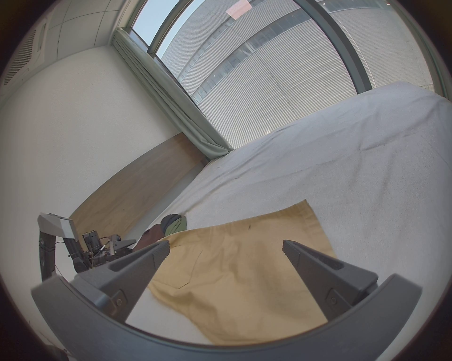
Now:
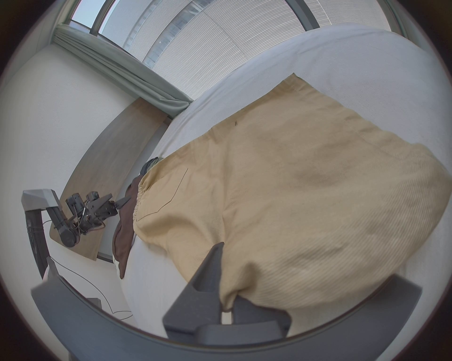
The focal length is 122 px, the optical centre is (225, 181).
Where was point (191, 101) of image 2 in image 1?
[231, 150]
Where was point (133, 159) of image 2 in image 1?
[161, 193]
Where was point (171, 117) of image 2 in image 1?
[208, 158]
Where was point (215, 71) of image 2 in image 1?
[259, 124]
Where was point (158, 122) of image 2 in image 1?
[194, 161]
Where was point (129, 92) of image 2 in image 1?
[173, 124]
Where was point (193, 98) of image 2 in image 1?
[234, 146]
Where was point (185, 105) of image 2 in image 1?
[223, 152]
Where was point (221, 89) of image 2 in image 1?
[262, 160]
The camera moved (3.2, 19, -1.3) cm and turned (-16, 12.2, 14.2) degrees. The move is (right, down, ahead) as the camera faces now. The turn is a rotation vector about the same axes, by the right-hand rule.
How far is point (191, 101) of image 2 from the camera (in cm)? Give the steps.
Match in image 1: (231, 150)
Lens distortion: too large to triangulate
Depth by eye ≈ 108.7 cm
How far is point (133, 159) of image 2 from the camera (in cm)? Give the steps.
Match in image 1: (161, 193)
Lens distortion: too large to triangulate
Depth by eye ≈ 86.3 cm
